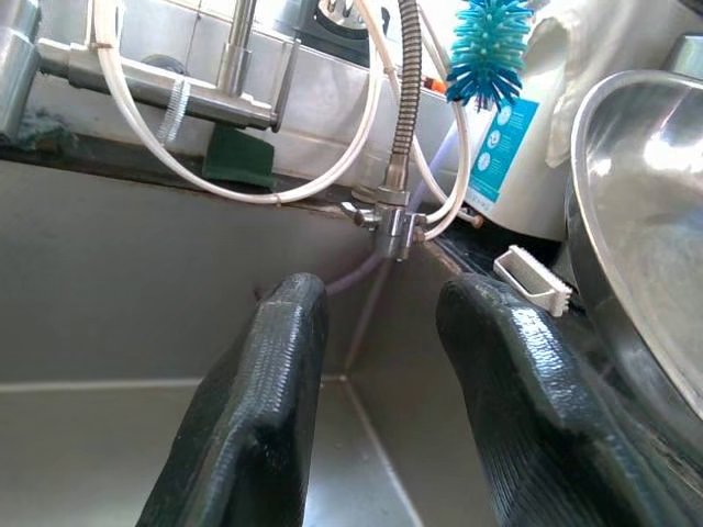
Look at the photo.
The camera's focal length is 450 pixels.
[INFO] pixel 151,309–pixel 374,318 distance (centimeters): 23.7
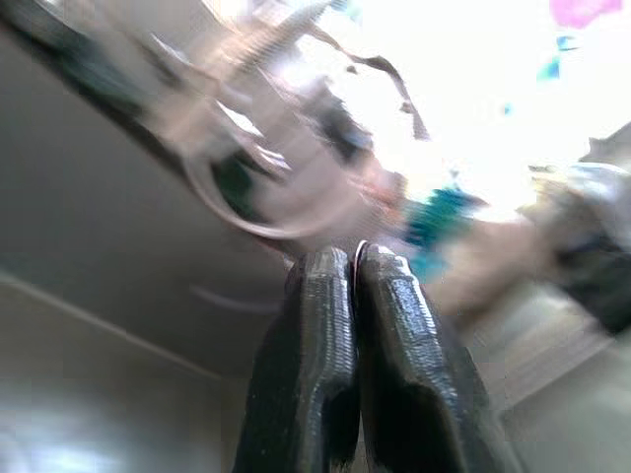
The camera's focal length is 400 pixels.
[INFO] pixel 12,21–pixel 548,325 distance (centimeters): 59.6
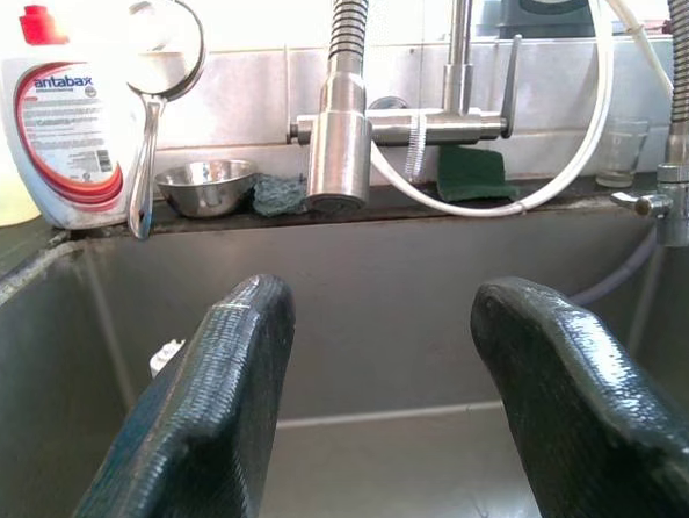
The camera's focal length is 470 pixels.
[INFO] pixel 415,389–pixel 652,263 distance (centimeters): 26.0
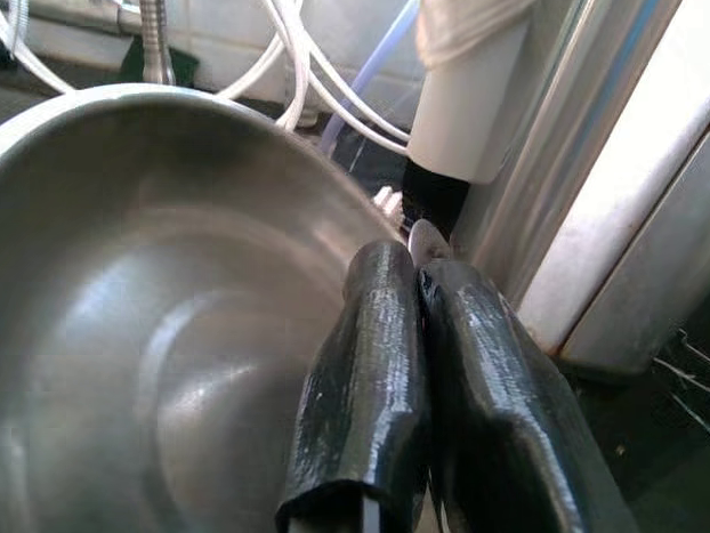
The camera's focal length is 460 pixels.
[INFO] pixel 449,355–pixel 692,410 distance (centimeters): 26.4
